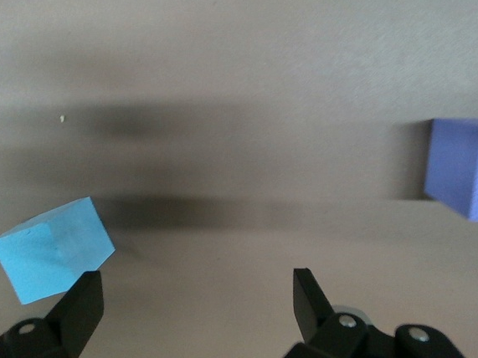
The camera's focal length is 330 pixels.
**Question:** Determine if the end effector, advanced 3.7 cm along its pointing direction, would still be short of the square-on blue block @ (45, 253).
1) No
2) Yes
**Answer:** 2) Yes

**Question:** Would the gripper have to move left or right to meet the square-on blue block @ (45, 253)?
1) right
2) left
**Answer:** 2) left

